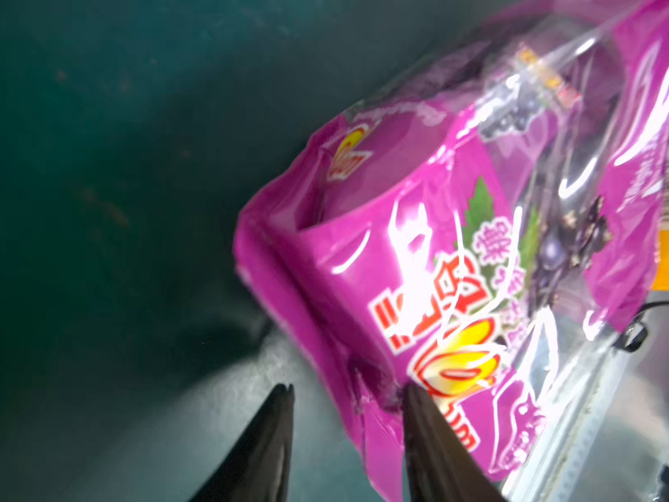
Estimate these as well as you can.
Q: How far into the scene is pixel x=144, y=374, counting from the camera? Give it in cm.
A: Pixel x=144, y=374 sits about 9.4 centimeters away.
Q: How far into the scene is pixel x=118, y=194, counting from the camera? Give it in cm.
A: Pixel x=118, y=194 sits about 8.3 centimeters away.
Q: How far into the scene is pixel x=209, y=339, counting from the camera? Give it in cm.
A: Pixel x=209, y=339 sits about 10.1 centimeters away.
Q: How far into the scene is pixel x=531, y=116, counting from the camera? Give it in cm.
A: Pixel x=531, y=116 sits about 7.7 centimeters away.
Q: How far into the scene is pixel x=267, y=462, counting from the camera? Give it in cm.
A: Pixel x=267, y=462 sits about 7.4 centimeters away.
Q: How far into the scene is pixel x=516, y=275, counting from the camera? Give it in cm.
A: Pixel x=516, y=275 sits about 8.5 centimeters away.
Q: How far off is pixel x=77, y=474 from pixel x=144, y=374? Give it in cm.
A: The distance is about 3.1 centimeters.
Q: distance pixel x=209, y=339 and pixel x=267, y=462
Give it in cm.
A: My estimate is 4.3 centimeters.
